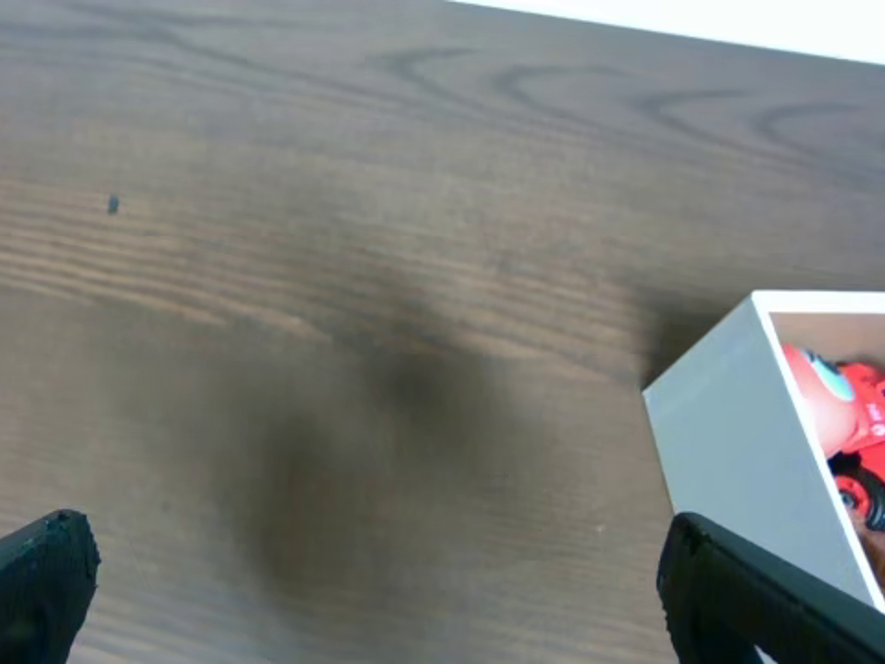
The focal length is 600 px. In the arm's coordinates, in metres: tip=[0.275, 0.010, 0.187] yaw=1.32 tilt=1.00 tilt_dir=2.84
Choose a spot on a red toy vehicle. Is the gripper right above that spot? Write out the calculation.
Red toy vehicle: at (884, 415)
Going straight down, the gripper lands at: (329, 640)
Error right in the image ≈ 0.247 m
Error up in the image ≈ 0.089 m
Image right, in the arm's axes = (cos(yaw), sin(yaw)) = (cos(1.32), sin(1.32)) = (0.248, 0.969)
Image up, in the arm's axes = (-sin(yaw), cos(yaw)) = (-0.969, 0.248)
Move = error right · image right + error up · image up = 0.247 · (0.248, 0.969) + 0.089 · (-0.969, 0.248) = (-0.025, 0.261) m
Target = tip + move = (0.275, 0.010) + (-0.025, 0.261) = (0.250, 0.271) m
Length of the move = √((-0.025)² + 0.261²) = 0.262 m
Lined up (within 0.02 m)? 0.262 ≥ 0.02, so no
